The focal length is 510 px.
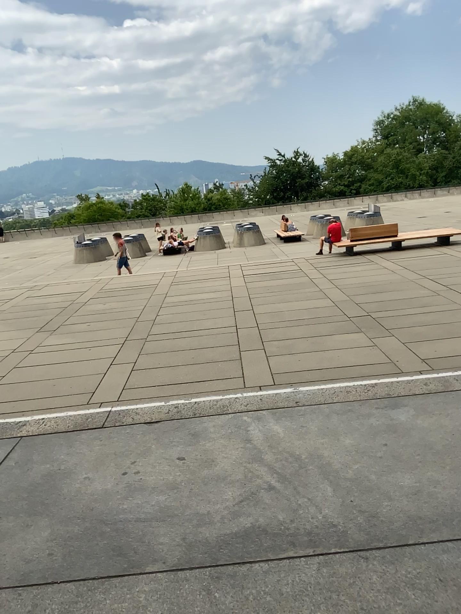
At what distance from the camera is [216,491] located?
2482 millimetres

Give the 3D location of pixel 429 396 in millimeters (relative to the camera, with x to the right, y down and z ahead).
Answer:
(1309, 598, 3367)

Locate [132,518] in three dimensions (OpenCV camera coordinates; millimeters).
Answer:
(-456, 977, 2340)

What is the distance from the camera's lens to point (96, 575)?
78.7 inches

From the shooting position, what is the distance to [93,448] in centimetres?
304

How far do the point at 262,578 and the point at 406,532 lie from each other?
24.4 inches

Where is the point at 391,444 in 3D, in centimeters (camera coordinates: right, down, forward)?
(86, 75, 276)

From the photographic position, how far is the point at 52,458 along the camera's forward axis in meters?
2.97

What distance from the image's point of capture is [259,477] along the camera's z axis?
8.43 ft

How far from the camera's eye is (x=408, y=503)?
223cm

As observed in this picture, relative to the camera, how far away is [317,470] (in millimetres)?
2574

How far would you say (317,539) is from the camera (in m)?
2.07

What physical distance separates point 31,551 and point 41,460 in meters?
0.84

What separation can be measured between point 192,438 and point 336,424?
0.87m

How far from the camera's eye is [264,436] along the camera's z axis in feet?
9.80
